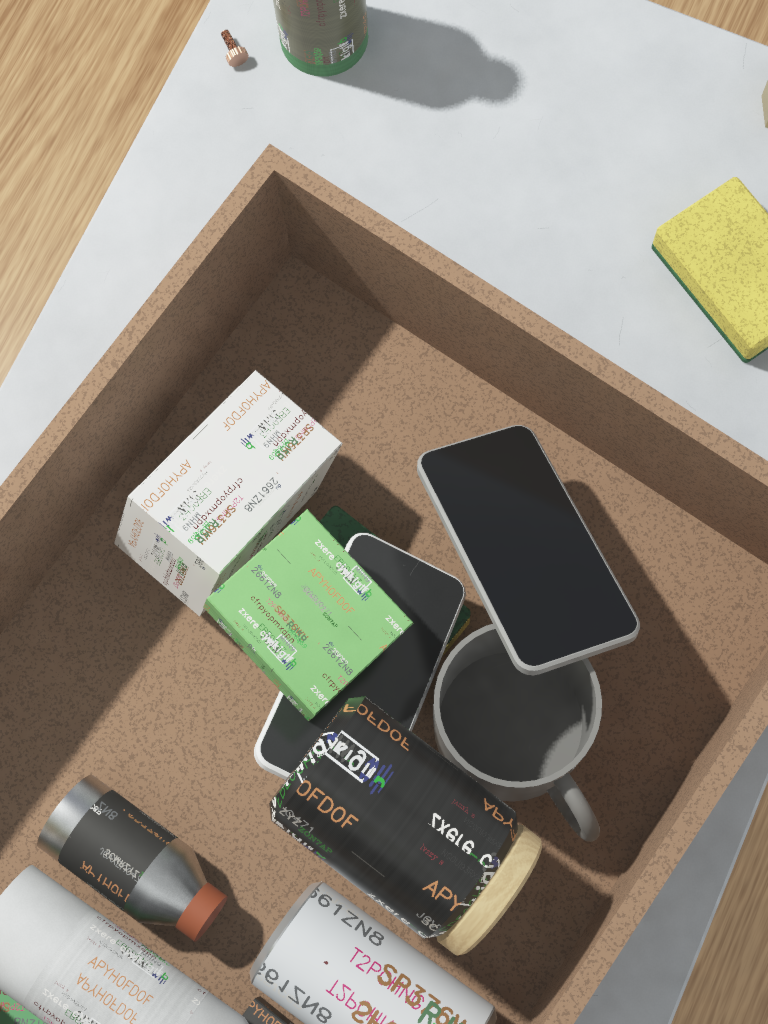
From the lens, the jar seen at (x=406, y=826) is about 78 centimeters away.
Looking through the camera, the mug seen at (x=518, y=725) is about 94 centimeters away.
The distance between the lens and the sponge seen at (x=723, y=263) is 98 centimeters.
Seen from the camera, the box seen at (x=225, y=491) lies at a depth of 88 centimeters.
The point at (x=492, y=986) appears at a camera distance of 90 centimeters.
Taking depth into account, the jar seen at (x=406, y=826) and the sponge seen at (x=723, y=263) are 41 centimeters apart.
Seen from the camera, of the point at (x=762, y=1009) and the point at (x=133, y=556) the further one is the point at (x=762, y=1009).
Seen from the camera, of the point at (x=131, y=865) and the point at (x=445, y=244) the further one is the point at (x=445, y=244).
